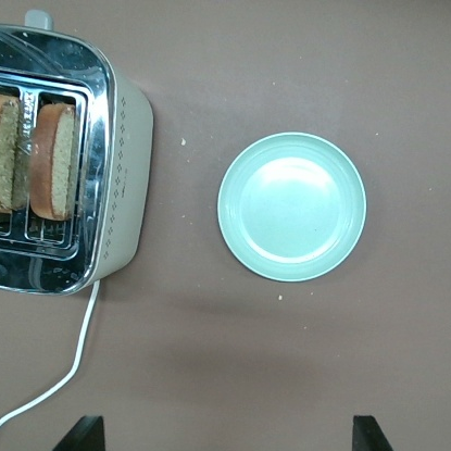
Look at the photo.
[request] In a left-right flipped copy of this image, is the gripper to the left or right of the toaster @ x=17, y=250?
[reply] left
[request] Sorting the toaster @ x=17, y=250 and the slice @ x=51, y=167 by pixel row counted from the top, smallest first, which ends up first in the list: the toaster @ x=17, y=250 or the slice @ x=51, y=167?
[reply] the slice
